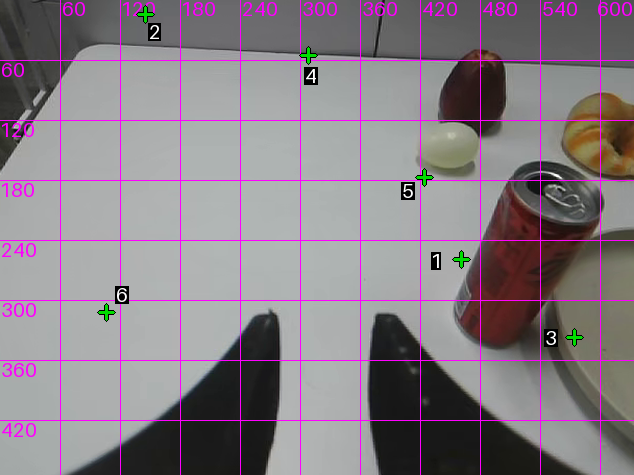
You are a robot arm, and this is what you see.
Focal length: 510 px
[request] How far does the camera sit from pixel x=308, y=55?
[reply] Around 0.646 meters.
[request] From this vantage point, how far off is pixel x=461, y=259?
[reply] Its depth is about 0.426 meters.
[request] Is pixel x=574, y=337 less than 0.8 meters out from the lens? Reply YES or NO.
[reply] YES
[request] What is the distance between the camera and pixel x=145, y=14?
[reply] Approximately 0.611 meters.
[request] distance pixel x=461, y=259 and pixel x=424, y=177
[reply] Best guess: 0.102 meters.
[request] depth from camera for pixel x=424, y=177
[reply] 0.492 meters or so.
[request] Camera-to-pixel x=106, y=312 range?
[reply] About 0.380 meters.
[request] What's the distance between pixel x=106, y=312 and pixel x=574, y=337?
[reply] Somewhere around 0.337 meters.
